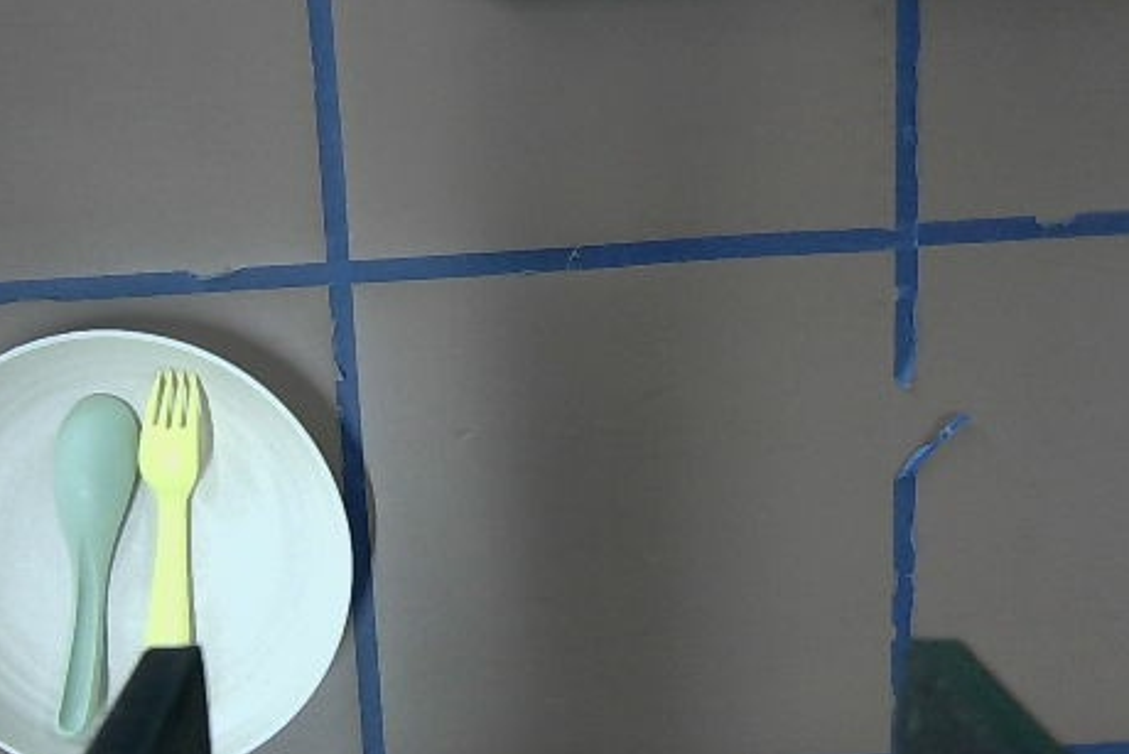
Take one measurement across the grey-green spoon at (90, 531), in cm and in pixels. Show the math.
True size: about 14.9 cm
Edge pixels: (79, 733), (99, 393)
Size in pixels = sqrt((99 - 79)^2 + (733 - 393)^2) = 341 px
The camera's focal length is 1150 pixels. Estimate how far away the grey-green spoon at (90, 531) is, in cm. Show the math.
Distance from the camera = focal length * true size / size in pixels = 1150 * 14.9 / 341 = 50.2 cm
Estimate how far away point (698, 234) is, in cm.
47.4
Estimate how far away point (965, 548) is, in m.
0.49
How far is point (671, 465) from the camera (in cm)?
49.1
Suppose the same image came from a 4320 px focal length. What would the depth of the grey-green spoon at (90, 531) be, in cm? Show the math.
Distance from the camera = focal length * true size / size in pixels = 4320 * 14.9 / 341 = 188.8 cm
